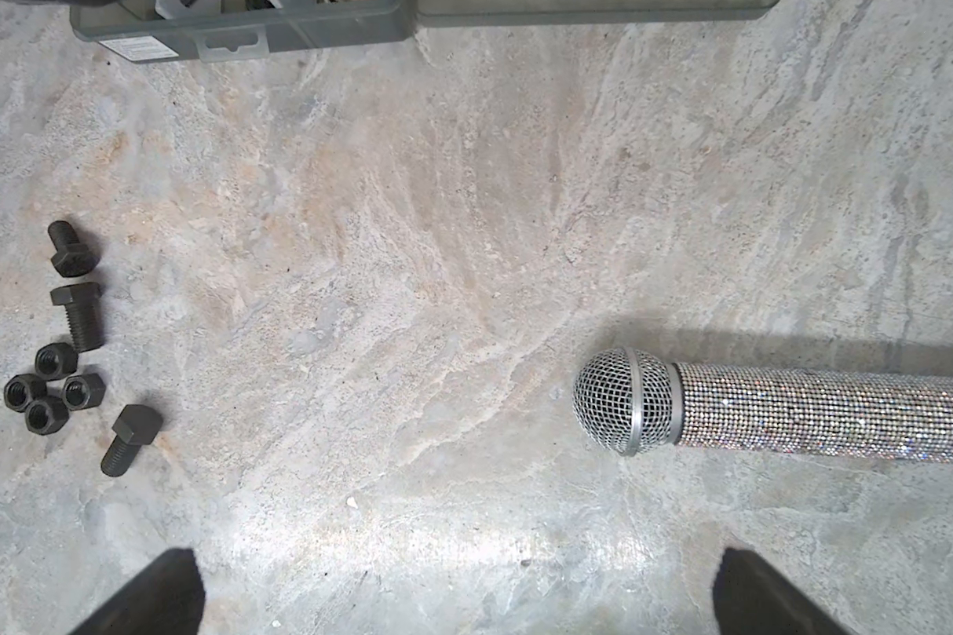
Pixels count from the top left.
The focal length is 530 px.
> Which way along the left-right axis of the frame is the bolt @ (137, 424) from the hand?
Left.
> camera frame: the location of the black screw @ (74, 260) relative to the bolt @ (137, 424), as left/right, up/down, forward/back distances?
0.050 metres left, then 0.094 metres up, then 0.016 metres forward.
